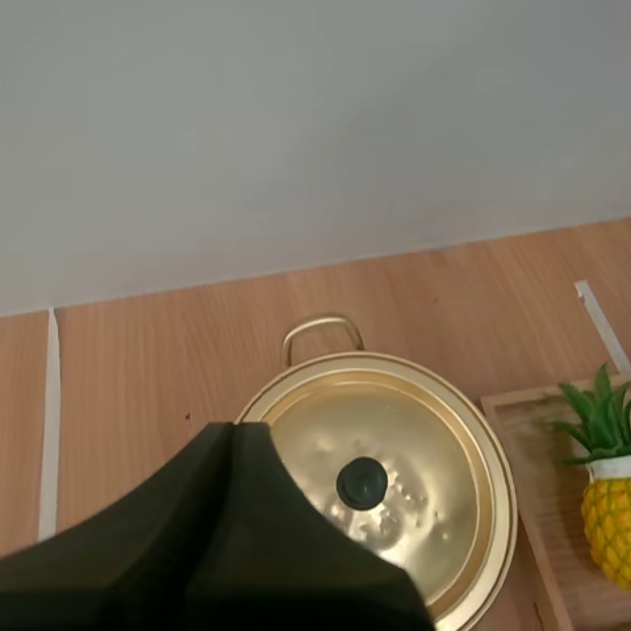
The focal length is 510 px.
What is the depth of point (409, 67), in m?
0.294
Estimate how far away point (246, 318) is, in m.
0.439
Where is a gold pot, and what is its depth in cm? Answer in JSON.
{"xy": [380, 441], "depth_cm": 30.8}
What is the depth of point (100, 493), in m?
0.372
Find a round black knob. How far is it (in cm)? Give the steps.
Position in the image: (363, 479)
Edges: (345, 501), (380, 465)
Span in the image = √((380 - 345)² + (501 - 465)²) = 50 px
True span ≈ 2.8 cm
Depth = focal length · true span / span in the image = 510 · 2.8 / 50 = 28.6 cm
